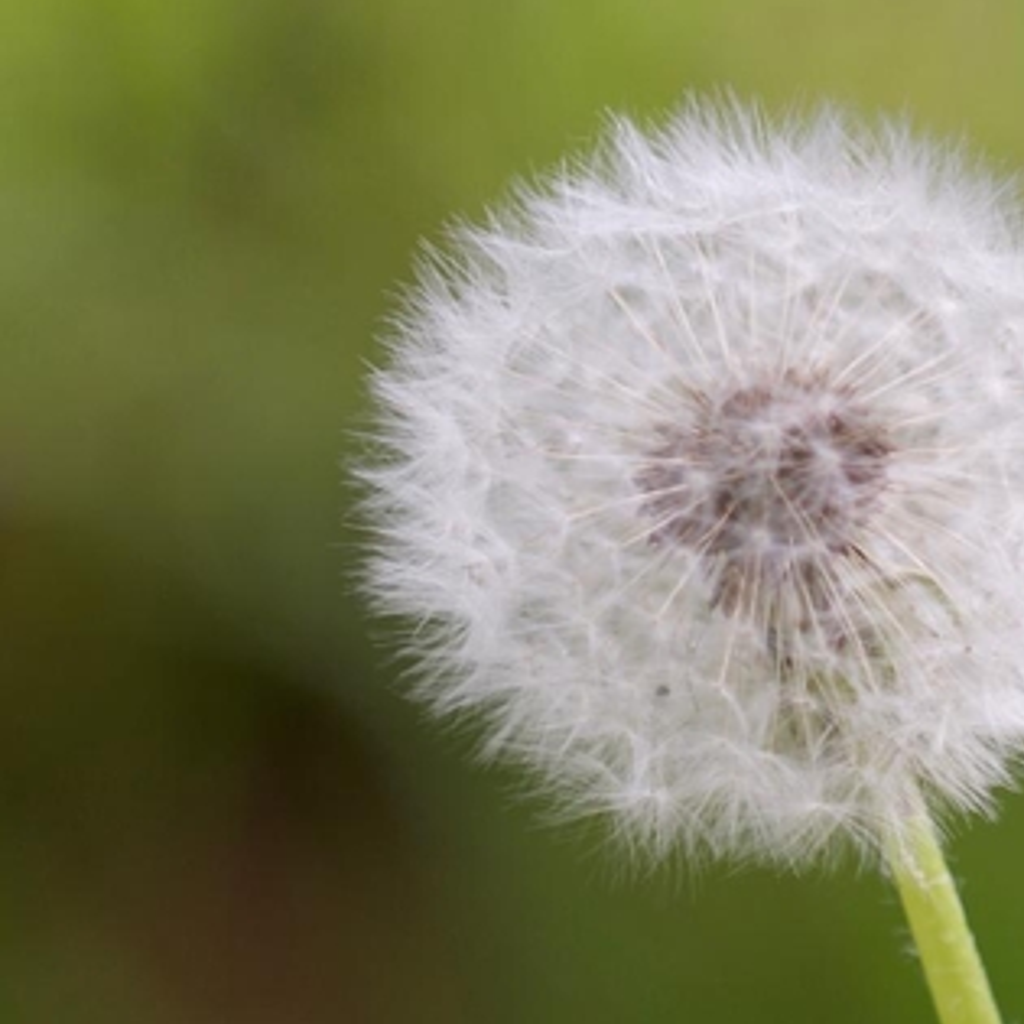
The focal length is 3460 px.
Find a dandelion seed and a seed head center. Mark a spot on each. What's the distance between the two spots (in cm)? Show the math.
Dandelion seed: at (768, 479), depth ≈ 18.5 cm
Seed head center: at (768, 485), depth ≈ 18.5 cm
Gap across the image ≈ 0.0 cm
Depth gap = 18.5 - 18.5 = 0.0 cm
Straight-line distance = √(gap across the image² + depth gap²) = √(0.0² + 0.0²) = 0.0 cm
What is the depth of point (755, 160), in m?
0.203
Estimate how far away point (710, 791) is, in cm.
18.3
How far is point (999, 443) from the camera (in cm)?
19.5
